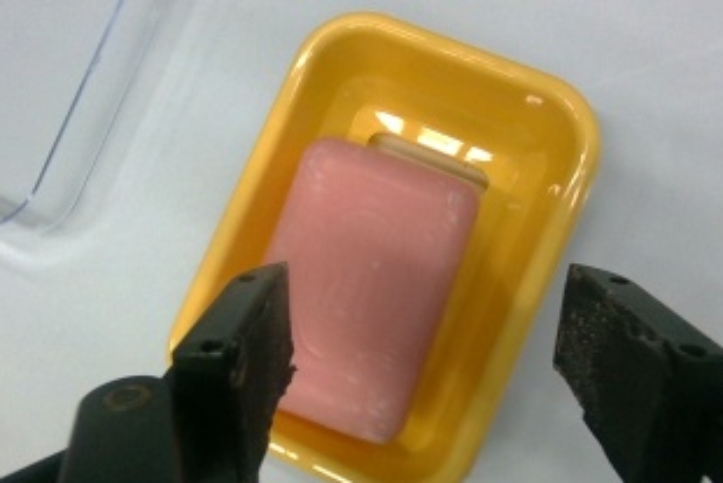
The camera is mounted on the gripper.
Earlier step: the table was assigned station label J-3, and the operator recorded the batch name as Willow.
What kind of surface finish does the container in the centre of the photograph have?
Smooth and glossy
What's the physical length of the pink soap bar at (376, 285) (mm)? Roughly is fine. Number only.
95
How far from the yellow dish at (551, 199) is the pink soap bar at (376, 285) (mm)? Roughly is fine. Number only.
57
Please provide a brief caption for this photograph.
Pink soap in a yellow dish
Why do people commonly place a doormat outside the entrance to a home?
A doormat allows people to wipe dirt and moisture from their shoes before entering.
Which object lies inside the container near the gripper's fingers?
A pink bar of soap
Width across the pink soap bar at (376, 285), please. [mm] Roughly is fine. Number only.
50
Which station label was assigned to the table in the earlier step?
The table was assigned station label J-3.
